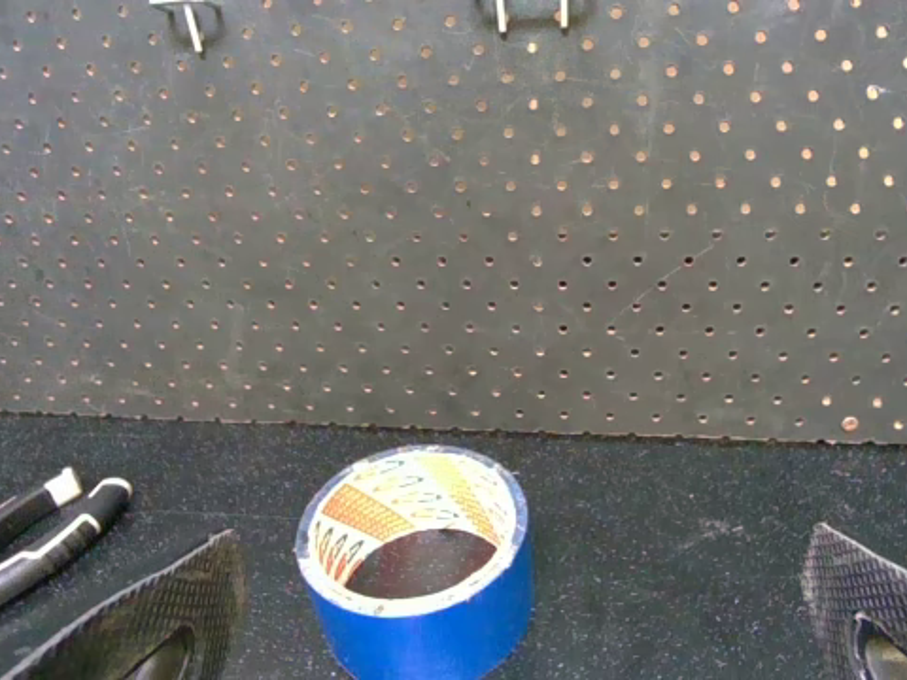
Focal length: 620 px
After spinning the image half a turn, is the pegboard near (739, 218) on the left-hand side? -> yes
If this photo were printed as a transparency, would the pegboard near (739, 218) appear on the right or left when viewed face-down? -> left
